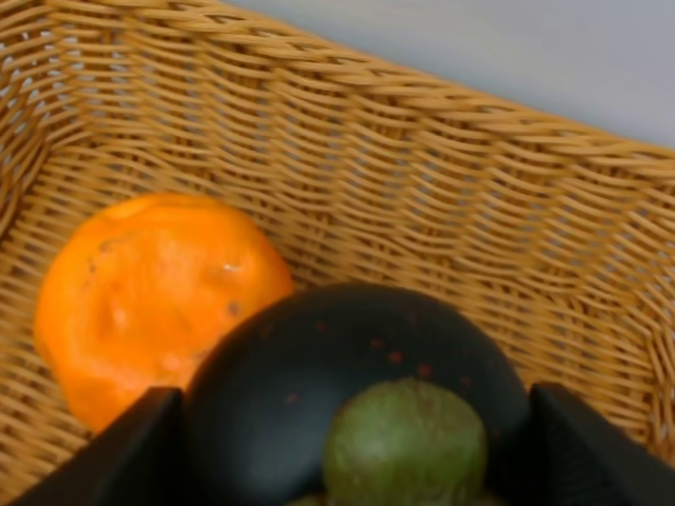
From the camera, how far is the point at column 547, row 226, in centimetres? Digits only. 21.9
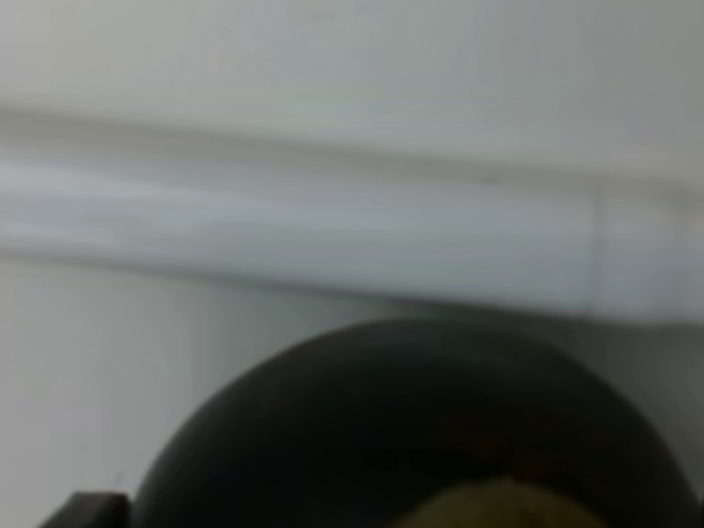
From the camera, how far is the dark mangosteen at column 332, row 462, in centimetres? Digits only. 9.2
